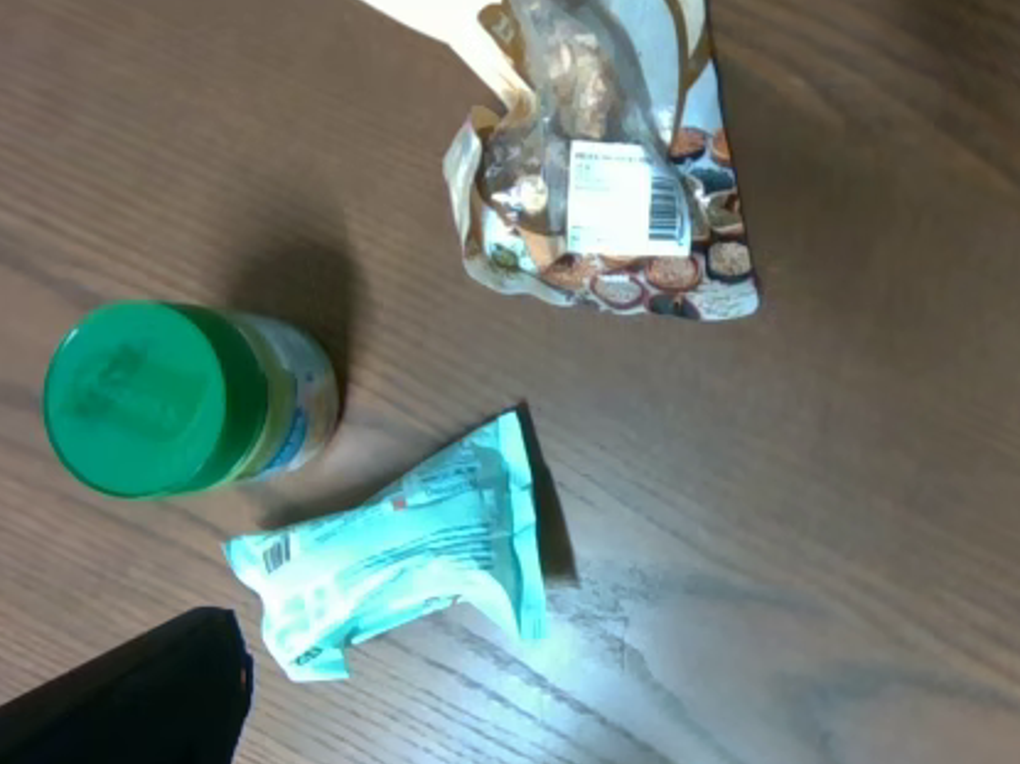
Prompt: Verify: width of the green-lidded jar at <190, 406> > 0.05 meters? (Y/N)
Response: Y

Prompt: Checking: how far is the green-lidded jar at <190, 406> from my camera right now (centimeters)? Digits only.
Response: 25.5

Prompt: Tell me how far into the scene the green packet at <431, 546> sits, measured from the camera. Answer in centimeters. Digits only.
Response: 28.7

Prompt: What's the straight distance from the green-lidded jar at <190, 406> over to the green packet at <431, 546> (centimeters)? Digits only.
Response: 9.2

